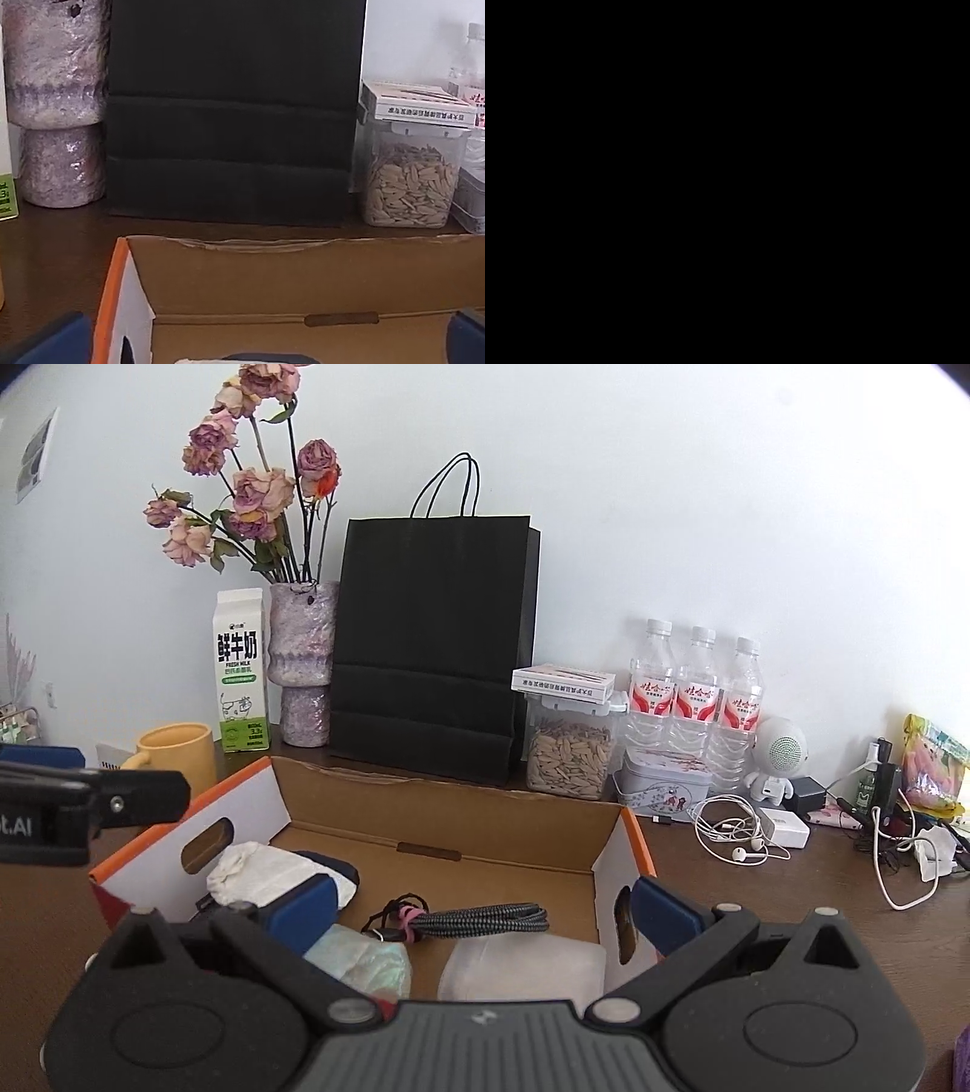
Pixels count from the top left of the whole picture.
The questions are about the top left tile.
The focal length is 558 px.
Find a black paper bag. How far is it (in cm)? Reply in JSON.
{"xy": [237, 61], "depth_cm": 53.7}
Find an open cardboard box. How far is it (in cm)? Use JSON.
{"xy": [334, 277], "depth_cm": 40.1}
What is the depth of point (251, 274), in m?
0.39
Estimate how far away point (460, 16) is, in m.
0.63
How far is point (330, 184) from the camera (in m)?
0.57
